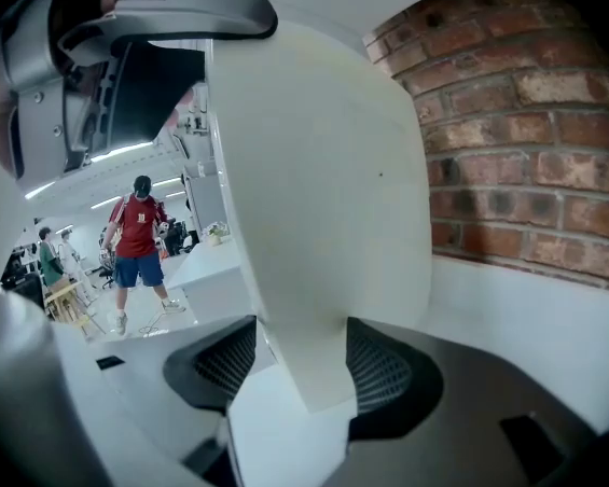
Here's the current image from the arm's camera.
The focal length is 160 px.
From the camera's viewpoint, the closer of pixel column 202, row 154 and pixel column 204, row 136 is pixel column 204, row 136.
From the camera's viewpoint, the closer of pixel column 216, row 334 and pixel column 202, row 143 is pixel column 216, row 334.
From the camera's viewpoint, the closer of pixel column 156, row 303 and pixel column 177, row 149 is pixel column 156, row 303.
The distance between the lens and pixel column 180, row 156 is 10 ft.
